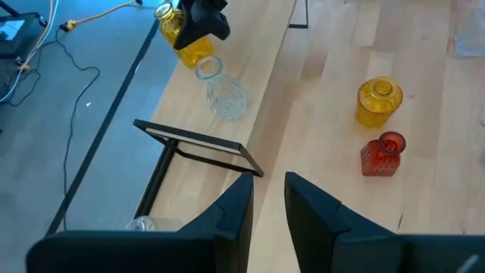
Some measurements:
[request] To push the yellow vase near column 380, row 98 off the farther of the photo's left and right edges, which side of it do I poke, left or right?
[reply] Right.
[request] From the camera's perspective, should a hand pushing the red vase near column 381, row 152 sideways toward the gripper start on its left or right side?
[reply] Right.
